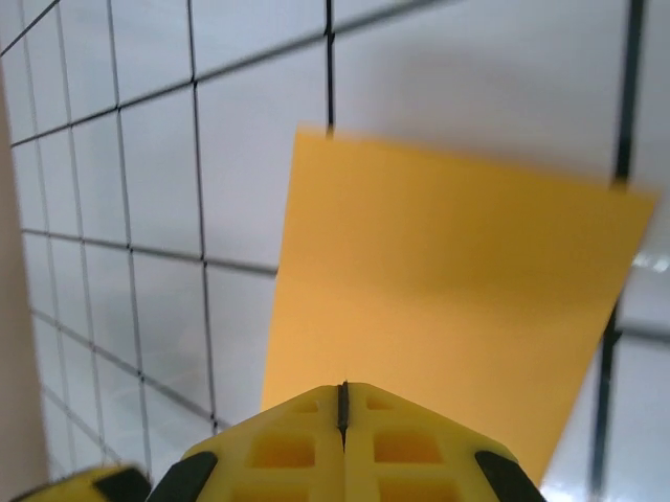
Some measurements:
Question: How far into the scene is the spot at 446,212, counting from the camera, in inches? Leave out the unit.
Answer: 5.4

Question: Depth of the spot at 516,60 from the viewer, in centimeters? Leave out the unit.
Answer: 11.9

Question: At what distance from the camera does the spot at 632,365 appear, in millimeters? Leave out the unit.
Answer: 109

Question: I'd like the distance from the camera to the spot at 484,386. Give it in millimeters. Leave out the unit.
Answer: 131

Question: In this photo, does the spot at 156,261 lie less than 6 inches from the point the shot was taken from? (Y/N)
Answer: N

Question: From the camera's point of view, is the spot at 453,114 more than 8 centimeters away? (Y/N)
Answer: Y

